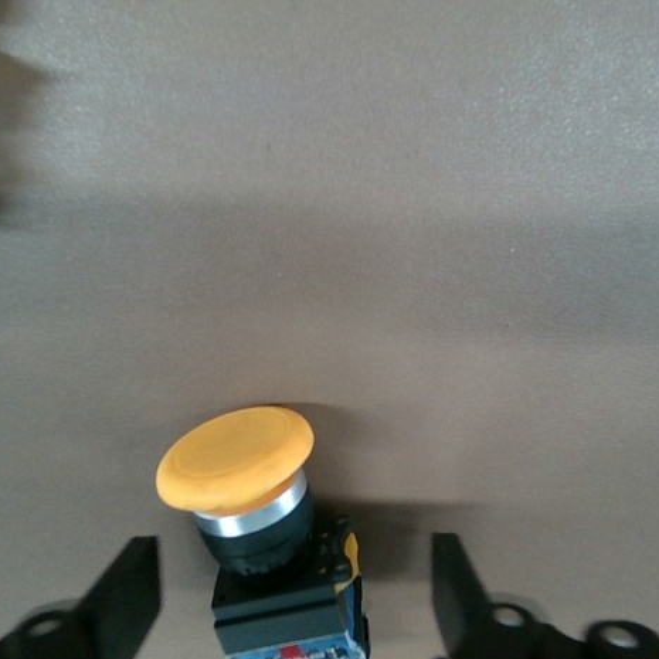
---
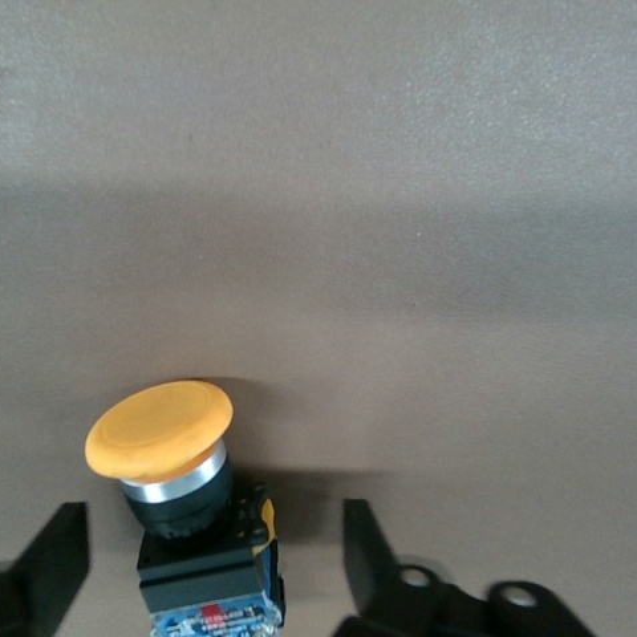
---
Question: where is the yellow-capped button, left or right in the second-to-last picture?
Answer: left

